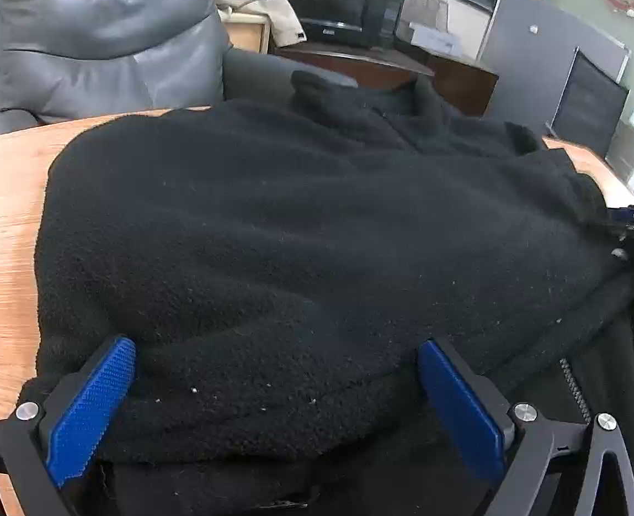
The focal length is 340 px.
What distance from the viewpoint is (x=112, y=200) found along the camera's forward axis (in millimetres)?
125

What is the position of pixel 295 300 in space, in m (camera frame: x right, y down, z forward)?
(-0.007, 0.015, 0.119)

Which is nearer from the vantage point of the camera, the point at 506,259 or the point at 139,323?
the point at 139,323

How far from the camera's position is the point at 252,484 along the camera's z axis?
94 mm

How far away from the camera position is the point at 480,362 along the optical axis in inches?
4.79

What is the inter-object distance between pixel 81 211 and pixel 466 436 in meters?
0.159

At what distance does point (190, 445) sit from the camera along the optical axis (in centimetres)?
9.1

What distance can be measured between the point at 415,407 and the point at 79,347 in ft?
0.398

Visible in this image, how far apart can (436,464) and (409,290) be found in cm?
7.5

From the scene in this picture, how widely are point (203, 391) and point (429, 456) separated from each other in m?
0.094

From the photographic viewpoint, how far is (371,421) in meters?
0.104

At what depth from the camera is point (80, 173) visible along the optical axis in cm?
13.0

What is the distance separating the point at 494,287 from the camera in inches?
5.50

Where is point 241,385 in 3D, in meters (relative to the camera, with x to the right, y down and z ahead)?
(-0.023, 0.039, 0.098)

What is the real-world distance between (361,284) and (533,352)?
94mm

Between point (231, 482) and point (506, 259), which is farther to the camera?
point (506, 259)

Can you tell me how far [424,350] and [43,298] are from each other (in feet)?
0.461

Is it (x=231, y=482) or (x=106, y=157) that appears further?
(x=106, y=157)

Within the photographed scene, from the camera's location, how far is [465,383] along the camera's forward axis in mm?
84

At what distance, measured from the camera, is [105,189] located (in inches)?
5.03

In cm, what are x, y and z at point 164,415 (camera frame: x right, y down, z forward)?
(-4.7, 5.1, 9.2)
